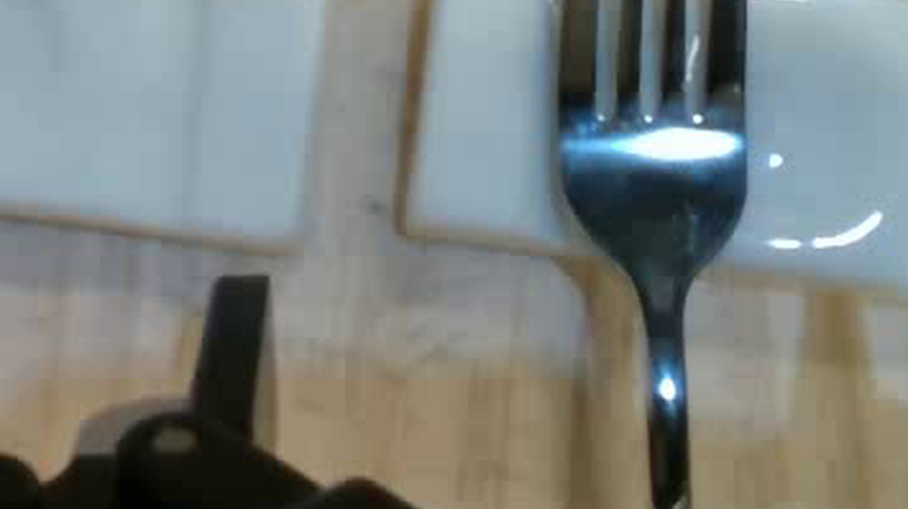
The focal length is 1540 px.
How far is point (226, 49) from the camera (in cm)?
22.8
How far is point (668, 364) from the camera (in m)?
0.216
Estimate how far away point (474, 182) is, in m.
0.225
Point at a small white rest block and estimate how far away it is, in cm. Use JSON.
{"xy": [111, 83], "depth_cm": 23.0}
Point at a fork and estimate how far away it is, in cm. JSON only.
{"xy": [650, 177], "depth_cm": 21.6}
